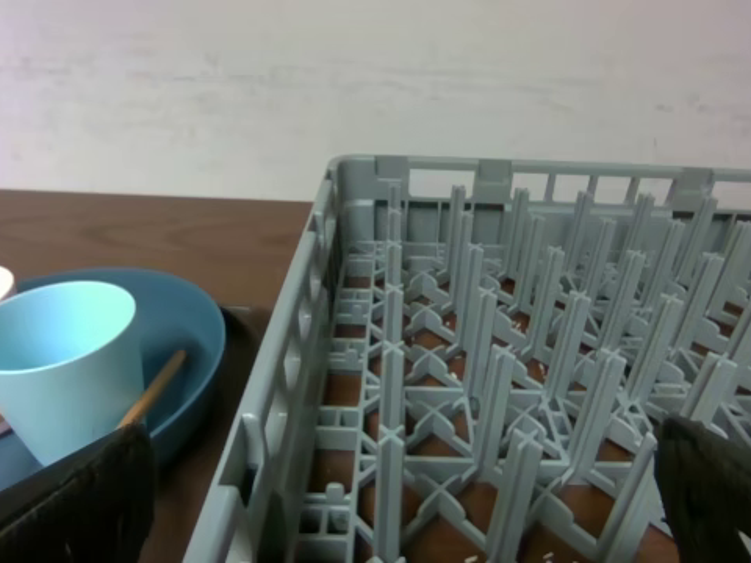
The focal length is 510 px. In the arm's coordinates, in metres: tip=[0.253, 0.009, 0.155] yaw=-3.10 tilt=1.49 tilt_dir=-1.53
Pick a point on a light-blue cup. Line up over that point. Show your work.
Light-blue cup: pixel (52, 404)
Going straight down, the gripper lands: below the picture
Gap right in the picture ≈ -0.159 m
Gap up in the picture ≈ 0.111 m
Picture right, in the arm's axes = (cos(yaw), sin(yaw)) = (cos(-3.10), sin(-3.10)) = (-0.999, -0.042)
Picture up, in the arm's axes = (-sin(yaw), cos(yaw)) = (0.042, -0.999)
Move = gap right × picture right + gap up × picture up = -0.159 × (-0.999, -0.042) + 0.111 × (0.042, -0.999) = (0.164, -0.104) m
Target = tip + move = (0.253, 0.009) + (0.164, -0.104) = (0.417, -0.095) m
Length of the move = √(0.164² + (-0.104)²) = 0.194 m
Lined up before the move (within 0.02 m)? 0.194 ≥ 0.02, so no
